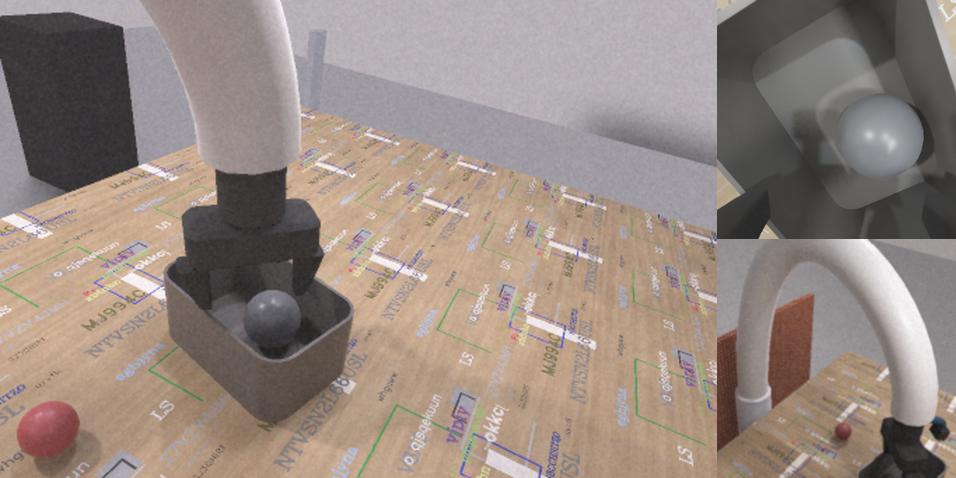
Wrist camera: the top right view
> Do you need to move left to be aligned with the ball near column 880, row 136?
no
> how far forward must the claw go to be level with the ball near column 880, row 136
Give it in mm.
19
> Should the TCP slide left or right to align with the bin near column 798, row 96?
left
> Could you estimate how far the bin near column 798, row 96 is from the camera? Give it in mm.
146
